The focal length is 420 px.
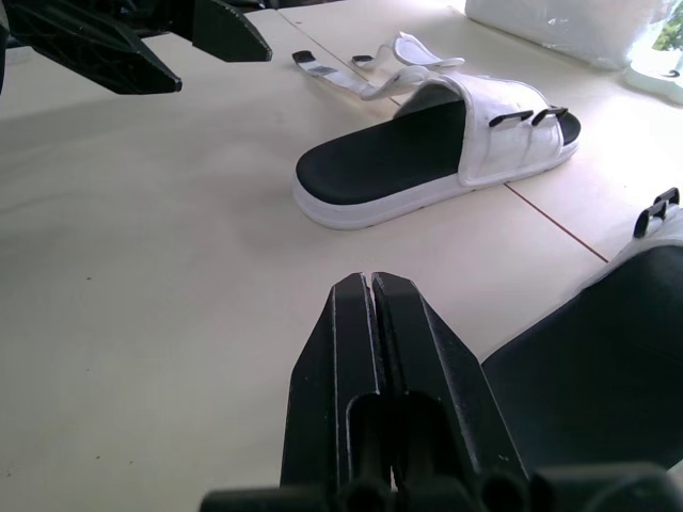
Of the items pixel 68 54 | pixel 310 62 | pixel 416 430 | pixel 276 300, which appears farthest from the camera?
pixel 310 62

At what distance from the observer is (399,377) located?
6.4 centimetres

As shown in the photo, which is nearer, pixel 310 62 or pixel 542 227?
pixel 542 227

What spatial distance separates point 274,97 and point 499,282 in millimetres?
284

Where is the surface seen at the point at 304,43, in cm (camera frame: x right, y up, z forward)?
(-4.5, 26.5, 51.0)

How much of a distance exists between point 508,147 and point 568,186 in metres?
0.071

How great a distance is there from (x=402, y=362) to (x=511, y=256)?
0.734ft

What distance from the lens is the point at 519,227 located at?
283 mm

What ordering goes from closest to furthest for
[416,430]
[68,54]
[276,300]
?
[416,430]
[68,54]
[276,300]

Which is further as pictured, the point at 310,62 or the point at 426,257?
the point at 310,62

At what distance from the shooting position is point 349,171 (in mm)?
284

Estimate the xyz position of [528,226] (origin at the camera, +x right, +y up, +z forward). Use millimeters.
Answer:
(129, 22, 284)

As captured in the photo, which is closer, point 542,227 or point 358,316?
point 358,316

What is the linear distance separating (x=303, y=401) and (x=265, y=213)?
24.3 cm

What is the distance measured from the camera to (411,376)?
63 mm

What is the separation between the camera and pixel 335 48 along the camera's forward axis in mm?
496

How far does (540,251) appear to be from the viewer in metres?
0.268

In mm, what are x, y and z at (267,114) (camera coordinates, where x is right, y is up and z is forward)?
(-68, 133, 385)

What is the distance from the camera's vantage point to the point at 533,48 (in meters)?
0.499

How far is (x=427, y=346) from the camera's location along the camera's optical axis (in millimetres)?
67

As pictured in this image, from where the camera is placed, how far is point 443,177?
11.19 inches

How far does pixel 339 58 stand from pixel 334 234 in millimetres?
290
